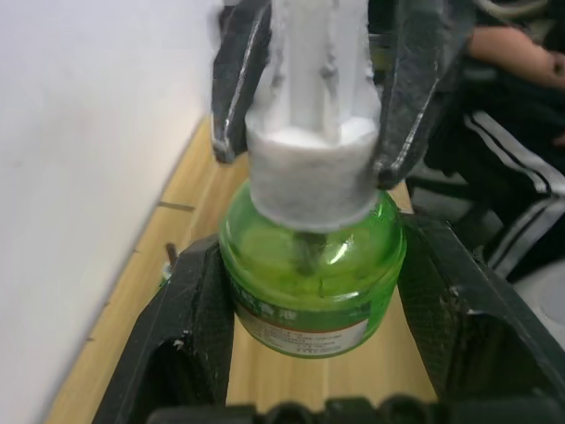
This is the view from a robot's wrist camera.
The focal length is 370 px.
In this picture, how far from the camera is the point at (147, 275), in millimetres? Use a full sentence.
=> From where the picture was taken, the point at (147, 275) is about 314 millimetres away.
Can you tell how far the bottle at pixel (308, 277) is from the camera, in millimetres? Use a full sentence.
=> Measured from the camera, the bottle at pixel (308, 277) is 69 millimetres away.
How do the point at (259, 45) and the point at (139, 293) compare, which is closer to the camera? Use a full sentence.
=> Of the point at (259, 45) and the point at (139, 293), the shallower in depth is the point at (259, 45).
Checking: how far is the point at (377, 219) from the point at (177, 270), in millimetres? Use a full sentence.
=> The point at (377, 219) and the point at (177, 270) sit about 41 millimetres from each other.
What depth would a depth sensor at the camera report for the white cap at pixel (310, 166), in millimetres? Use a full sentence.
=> In camera coordinates, the white cap at pixel (310, 166) has a depth of 58 millimetres.
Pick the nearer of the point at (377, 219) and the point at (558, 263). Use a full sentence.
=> Between the point at (377, 219) and the point at (558, 263), the one closer to the camera is the point at (377, 219).
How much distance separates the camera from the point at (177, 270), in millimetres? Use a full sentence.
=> The distance between the lens and the point at (177, 270) is 75 millimetres.
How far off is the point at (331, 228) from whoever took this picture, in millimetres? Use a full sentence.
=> Along the camera's viewing axis, the point at (331, 228) is 65 millimetres out.
